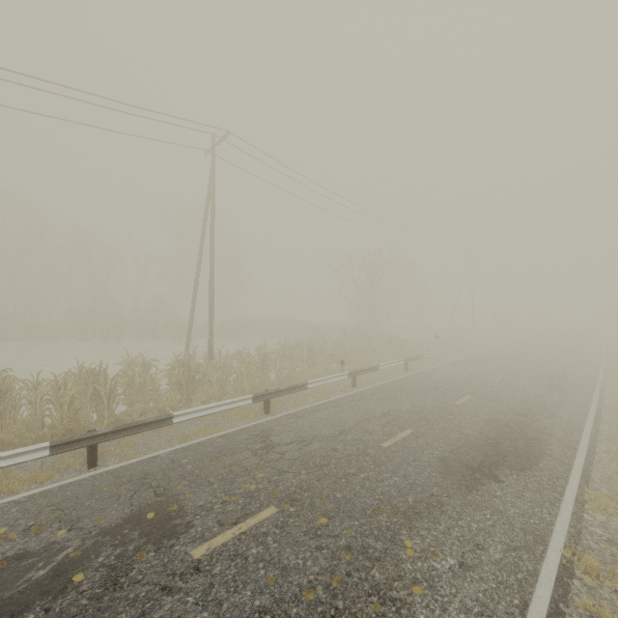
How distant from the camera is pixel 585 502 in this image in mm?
6297

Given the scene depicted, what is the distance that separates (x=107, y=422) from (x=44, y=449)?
9.91ft

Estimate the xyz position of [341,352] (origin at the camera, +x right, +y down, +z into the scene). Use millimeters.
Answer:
(1909, 2593, 18234)

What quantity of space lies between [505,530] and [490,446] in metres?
3.35

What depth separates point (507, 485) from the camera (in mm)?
6629

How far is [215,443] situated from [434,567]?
18.3 ft

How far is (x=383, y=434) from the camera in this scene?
8805mm

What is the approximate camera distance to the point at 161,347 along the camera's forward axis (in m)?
25.4

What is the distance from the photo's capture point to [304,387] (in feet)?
38.0

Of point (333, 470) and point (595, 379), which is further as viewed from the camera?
point (595, 379)

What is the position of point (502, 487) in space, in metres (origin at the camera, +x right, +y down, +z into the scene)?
(4.10, 3.78, 6.55)

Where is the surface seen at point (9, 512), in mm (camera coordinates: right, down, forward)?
(-5223, 3541, 5383)

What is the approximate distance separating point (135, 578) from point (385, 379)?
13.4 meters

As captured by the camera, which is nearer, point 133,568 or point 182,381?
point 133,568

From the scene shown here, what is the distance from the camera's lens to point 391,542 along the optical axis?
4.92 meters

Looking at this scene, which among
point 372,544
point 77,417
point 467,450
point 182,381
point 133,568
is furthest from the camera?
point 182,381

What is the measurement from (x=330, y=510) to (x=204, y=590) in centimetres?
236

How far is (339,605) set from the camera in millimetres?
3873

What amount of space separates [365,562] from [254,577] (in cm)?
160

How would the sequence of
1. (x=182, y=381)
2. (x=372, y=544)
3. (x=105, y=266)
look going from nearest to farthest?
(x=372, y=544), (x=182, y=381), (x=105, y=266)

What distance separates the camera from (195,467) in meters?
6.87

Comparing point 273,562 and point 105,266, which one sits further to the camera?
point 105,266

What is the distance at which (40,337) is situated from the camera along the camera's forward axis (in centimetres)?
2728
